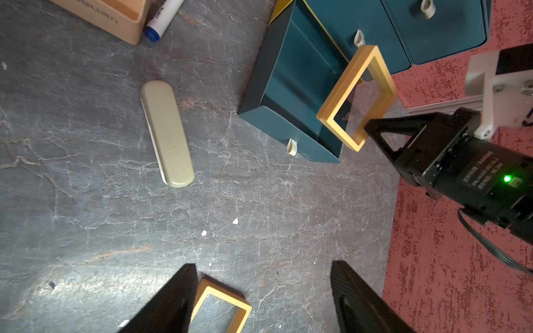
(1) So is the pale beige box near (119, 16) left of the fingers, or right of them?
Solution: left
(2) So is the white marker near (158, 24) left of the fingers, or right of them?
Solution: left
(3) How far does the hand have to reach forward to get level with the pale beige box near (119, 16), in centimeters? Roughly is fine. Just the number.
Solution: 14
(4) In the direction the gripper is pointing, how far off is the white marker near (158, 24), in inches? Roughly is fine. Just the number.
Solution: 7
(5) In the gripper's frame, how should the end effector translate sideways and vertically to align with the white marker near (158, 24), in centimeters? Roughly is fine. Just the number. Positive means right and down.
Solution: (-12, -12)
